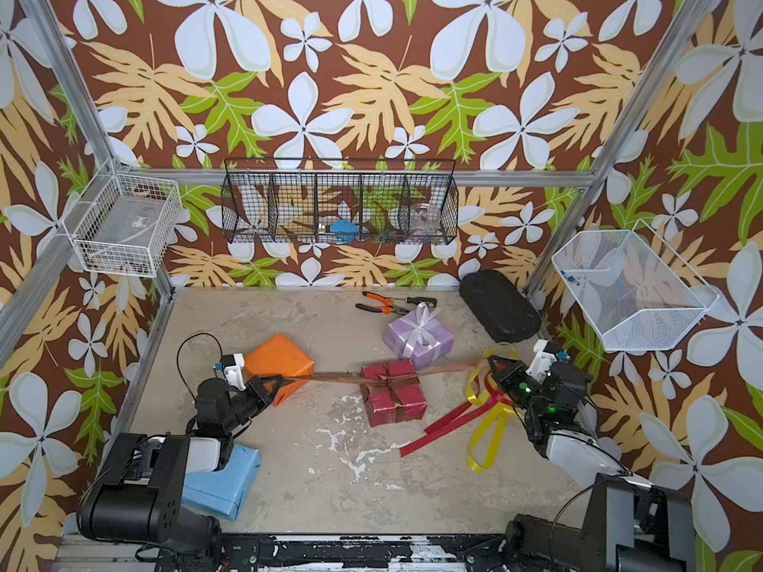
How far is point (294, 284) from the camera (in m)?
1.270
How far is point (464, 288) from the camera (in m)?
1.189
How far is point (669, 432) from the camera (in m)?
0.752
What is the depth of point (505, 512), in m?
0.821
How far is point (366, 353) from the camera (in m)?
1.080
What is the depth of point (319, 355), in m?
1.082
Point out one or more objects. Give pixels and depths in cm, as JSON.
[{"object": "orange handled pliers", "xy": [390, 308], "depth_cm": 116.0}, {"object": "black oval case", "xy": [509, 315], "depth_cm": 108.9}, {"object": "white mesh basket", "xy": [639, 295], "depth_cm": 82.6}]
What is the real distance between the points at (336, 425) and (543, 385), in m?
0.466
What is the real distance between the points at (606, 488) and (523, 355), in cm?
66.0
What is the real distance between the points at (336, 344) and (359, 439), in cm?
29.1
